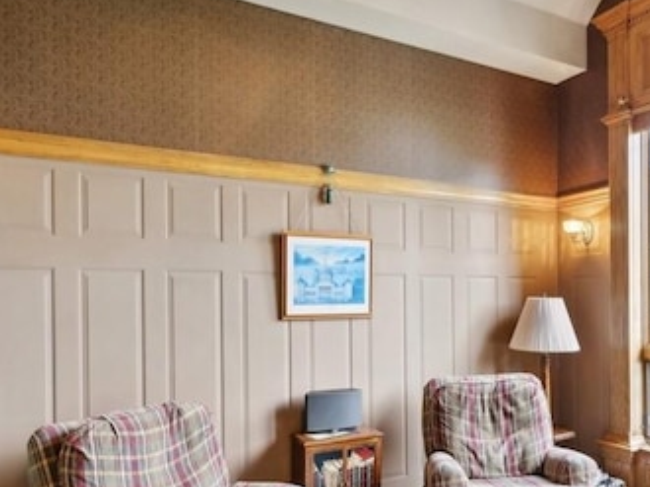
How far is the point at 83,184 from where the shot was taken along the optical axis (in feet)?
10.7

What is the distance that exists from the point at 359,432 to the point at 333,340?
1.92 ft

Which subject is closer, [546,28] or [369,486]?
[369,486]

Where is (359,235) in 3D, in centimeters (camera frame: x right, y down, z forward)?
(23, -4, 384)

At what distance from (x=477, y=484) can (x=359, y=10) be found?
109 inches

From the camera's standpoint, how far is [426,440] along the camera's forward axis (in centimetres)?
336

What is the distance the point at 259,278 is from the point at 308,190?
62 centimetres

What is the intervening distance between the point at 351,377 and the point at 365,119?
5.40ft

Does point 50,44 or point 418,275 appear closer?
point 50,44

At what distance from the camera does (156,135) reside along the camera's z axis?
3.45 m

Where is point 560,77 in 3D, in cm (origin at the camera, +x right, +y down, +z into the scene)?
(180, -125, 451)

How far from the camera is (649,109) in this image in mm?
3745

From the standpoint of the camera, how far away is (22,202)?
3.14m

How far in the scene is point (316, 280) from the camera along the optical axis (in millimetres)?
3670

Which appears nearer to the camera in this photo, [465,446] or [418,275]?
[465,446]

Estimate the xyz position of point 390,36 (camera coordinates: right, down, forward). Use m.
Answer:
(0.45, -1.32, 4.04)

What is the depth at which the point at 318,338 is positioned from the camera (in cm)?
368

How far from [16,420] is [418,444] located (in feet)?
7.38

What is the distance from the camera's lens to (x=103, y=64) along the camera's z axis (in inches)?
134

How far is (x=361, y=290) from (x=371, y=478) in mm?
1129

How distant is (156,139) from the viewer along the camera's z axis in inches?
136
